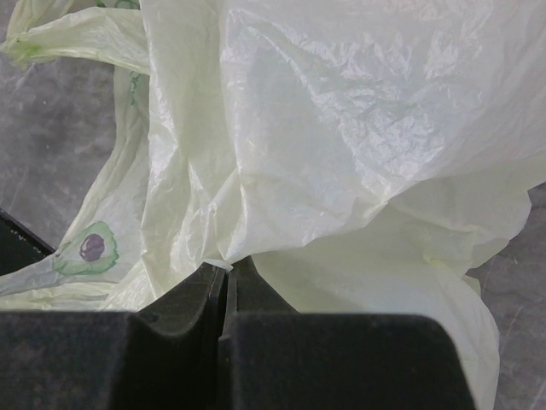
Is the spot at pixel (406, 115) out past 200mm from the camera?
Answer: No
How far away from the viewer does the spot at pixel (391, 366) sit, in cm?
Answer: 3.1cm
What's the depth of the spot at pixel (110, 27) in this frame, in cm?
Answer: 21.8cm
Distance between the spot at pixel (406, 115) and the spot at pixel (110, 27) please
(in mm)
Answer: 184mm
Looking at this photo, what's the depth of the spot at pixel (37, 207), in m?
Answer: 0.339m
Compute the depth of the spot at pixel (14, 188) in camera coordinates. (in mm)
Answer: 352mm
